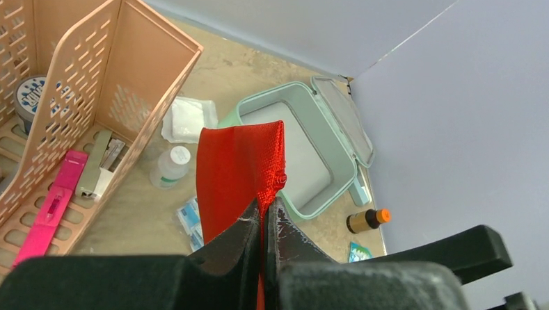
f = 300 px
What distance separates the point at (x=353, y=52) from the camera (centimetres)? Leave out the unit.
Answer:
85.6
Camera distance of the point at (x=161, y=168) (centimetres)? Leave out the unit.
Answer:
43.9
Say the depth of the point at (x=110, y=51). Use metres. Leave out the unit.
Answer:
0.326
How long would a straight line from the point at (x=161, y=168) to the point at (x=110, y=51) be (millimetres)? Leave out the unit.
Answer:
174
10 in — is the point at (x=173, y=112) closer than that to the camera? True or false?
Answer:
False.
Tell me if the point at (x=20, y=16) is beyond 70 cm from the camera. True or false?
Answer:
False.
